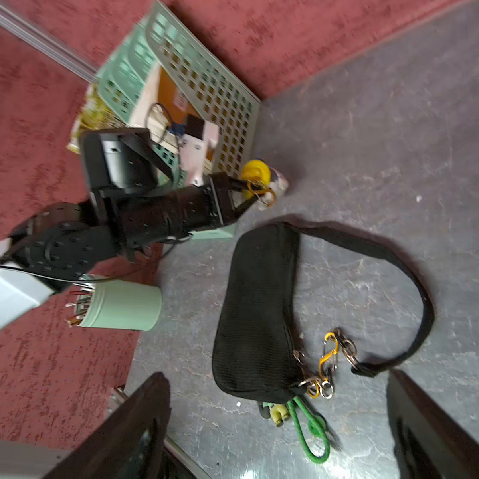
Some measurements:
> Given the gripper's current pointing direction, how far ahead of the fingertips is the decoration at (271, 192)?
36.4 centimetres.
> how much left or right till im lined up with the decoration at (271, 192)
About 0.7 centimetres to the left, I think.
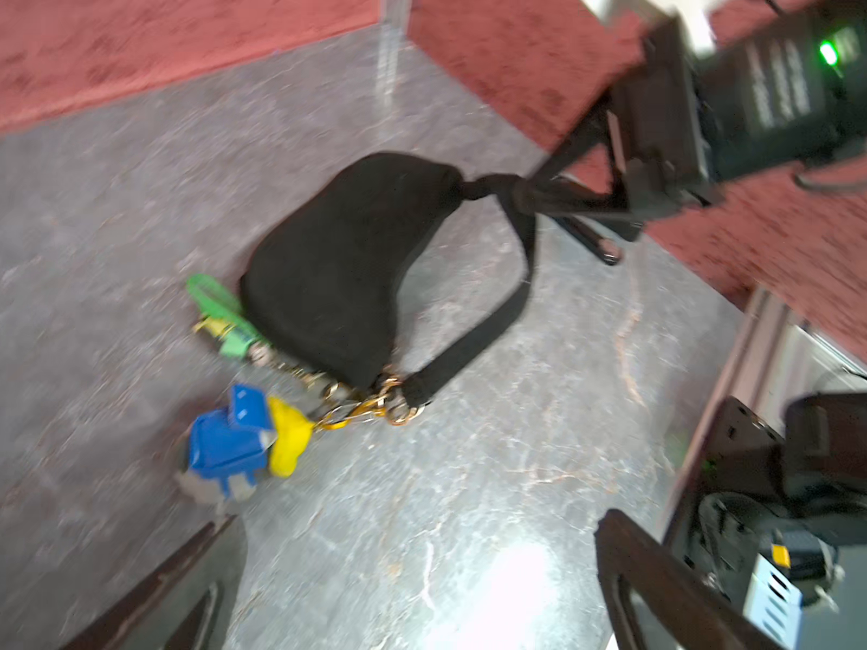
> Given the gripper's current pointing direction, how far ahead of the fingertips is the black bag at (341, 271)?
26.2 centimetres.
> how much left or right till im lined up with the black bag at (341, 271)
About 7.1 centimetres to the left, I think.
